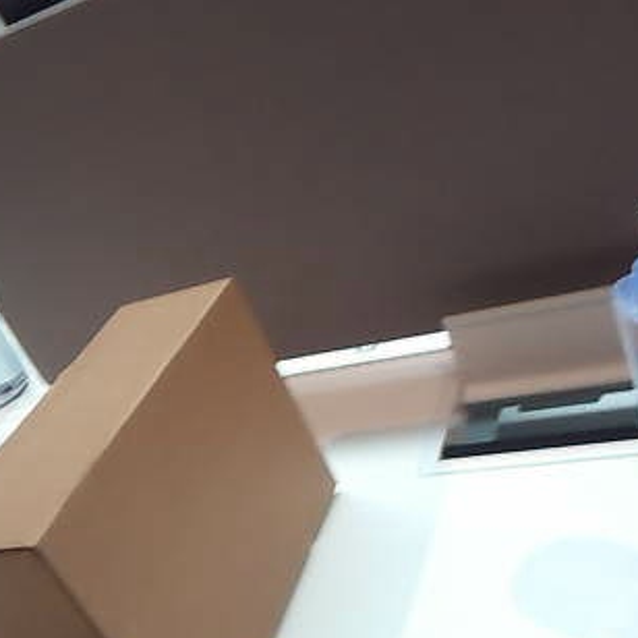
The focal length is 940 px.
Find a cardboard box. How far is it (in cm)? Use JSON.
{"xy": [119, 560], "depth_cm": 44.5}
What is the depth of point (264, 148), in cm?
67.1
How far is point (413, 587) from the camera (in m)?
0.543
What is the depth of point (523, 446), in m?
0.610
